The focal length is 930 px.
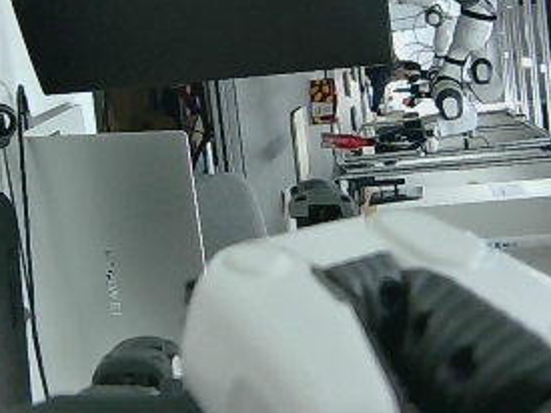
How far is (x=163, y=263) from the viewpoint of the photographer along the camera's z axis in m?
0.957

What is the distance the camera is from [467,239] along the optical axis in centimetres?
11.2

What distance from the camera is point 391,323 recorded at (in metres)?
0.101

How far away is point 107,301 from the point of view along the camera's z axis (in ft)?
3.185

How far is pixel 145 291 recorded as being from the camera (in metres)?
0.967

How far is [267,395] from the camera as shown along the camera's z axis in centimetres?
8.7

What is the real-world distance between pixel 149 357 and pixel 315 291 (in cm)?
6.5

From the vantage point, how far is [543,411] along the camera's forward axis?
8.4cm

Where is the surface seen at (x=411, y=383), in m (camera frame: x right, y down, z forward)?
(0.014, 0.018, 0.098)

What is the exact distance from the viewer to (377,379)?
0.086m

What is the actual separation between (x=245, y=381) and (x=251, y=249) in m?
0.020

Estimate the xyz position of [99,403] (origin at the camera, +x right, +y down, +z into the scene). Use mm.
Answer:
(-20, 22, 107)

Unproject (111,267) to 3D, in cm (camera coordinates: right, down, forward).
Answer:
(-17.0, 6.3, 96.7)

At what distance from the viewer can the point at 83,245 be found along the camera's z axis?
3.164 ft

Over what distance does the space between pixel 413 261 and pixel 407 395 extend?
1.6 centimetres

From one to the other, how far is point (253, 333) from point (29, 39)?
2.671ft
